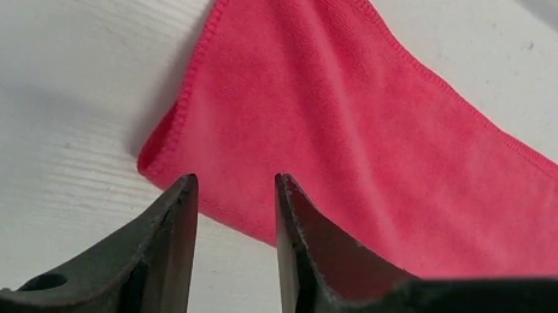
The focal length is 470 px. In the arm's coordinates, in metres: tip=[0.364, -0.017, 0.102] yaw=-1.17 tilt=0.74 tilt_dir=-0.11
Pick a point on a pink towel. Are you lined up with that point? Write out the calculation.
Pink towel: at (301, 88)
Where the gripper would land if lowered straight down: (168, 115)
Error right in the picture ≈ 0.072 m
Error up in the picture ≈ 0.009 m
Picture right, in the arm's axes = (cos(yaw), sin(yaw)) = (cos(-1.17), sin(-1.17)) = (0.390, -0.921)
Picture up, in the arm's axes = (-sin(yaw), cos(yaw)) = (0.921, 0.390)
Move = error right * picture right + error up * picture up = 0.072 * (0.390, -0.921) + 0.009 * (0.921, 0.390) = (0.036, -0.063) m
Goal = tip + move = (0.364, -0.017) + (0.036, -0.063) = (0.400, -0.080) m
Length of the move = sqrt(0.036^2 + (-0.063)^2) = 0.073 m
Lined up (within 0.02 m)? 0.073 >= 0.02, so no
